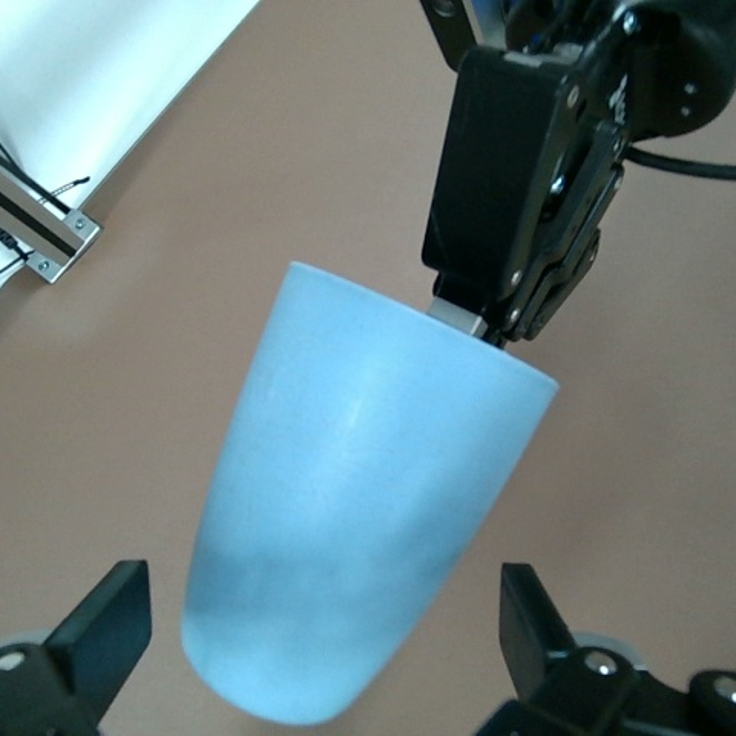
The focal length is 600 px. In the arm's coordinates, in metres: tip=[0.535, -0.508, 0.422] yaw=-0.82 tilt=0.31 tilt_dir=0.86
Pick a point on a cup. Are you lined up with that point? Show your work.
Cup: at (382, 428)
Spot straight below the gripper: (333, 587)
Offset right in the image ≈ 0.017 m
Offset up in the image ≈ 0.048 m
Image right, in the arm's axes = (cos(yaw), sin(yaw)) = (cos(-0.82), sin(-0.82)) = (0.682, -0.731)
Image up, in the arm's axes = (-sin(yaw), cos(yaw)) = (0.731, 0.682)
Move = offset right · image right + offset up · image up = 0.017 · (0.682, -0.731) + 0.048 · (0.731, 0.682) = (0.047, 0.020) m
New position = tip + move = (0.535, -0.508) + (0.047, 0.020) = (0.582, -0.488) m
Distance to move = √(0.047² + 0.020²) = 0.051 m
Lined up (within 0.02 m)? 0.051 ≥ 0.02, so no
